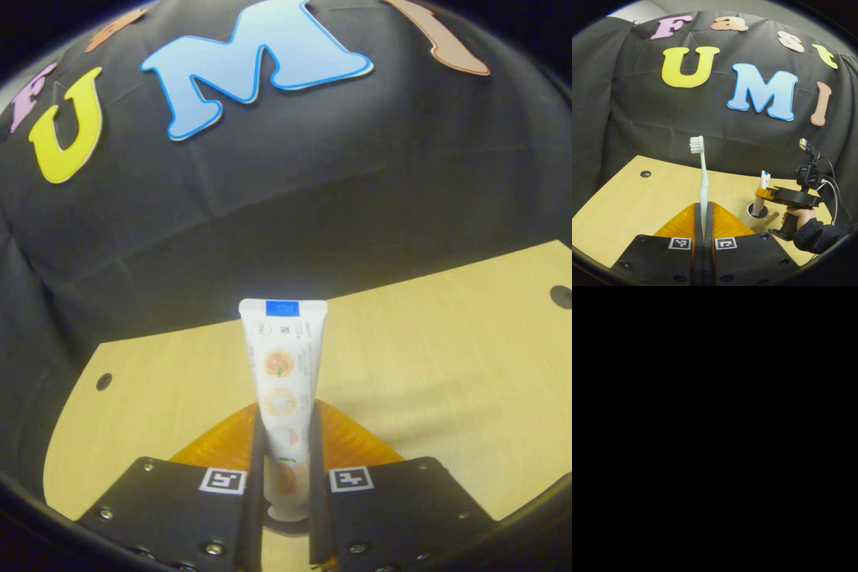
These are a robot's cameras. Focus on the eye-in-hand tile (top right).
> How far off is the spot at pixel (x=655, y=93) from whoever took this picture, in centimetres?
Approximately 65.5 centimetres.
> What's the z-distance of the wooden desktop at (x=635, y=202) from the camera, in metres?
Approximately 0.400 metres.
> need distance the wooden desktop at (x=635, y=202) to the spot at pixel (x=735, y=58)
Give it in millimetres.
Approximately 1006 millimetres.
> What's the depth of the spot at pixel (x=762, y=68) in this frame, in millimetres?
Approximately 595 millimetres.
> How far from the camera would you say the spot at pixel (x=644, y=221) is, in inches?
Approximately 13.0 inches.
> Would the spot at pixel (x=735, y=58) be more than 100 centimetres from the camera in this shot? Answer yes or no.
No.
